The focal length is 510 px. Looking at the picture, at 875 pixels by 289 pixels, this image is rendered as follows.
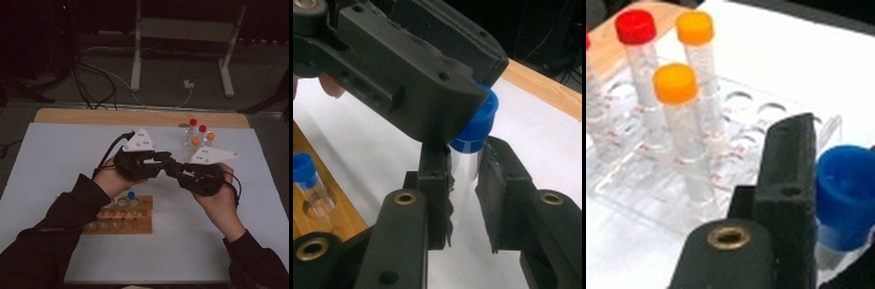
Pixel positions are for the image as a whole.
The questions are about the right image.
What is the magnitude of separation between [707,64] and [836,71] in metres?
0.176

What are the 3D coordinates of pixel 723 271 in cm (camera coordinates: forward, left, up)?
(6.4, 0.1, -1.6)

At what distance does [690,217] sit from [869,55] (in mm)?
232

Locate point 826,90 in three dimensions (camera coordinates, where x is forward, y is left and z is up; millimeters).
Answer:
(426, -82, 46)

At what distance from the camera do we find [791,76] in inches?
17.51

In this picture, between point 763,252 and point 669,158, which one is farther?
point 669,158

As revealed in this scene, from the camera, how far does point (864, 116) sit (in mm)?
399

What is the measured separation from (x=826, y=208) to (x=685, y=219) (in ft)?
0.801

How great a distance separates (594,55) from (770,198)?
19.44 inches

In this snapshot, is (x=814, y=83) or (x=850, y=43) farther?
(x=850, y=43)

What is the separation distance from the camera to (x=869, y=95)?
0.417 metres

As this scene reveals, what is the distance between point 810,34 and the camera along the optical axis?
0.490 metres

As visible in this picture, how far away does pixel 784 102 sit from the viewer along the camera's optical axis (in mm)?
315

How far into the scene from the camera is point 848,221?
4.07 inches

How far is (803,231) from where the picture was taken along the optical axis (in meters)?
0.073

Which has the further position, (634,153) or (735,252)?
(634,153)

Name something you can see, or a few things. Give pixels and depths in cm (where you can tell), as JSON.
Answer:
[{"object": "clear plastic rack", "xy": [765, 111]}, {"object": "blue cap", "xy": [850, 191], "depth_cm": 10.5}]

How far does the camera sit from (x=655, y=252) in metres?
0.330
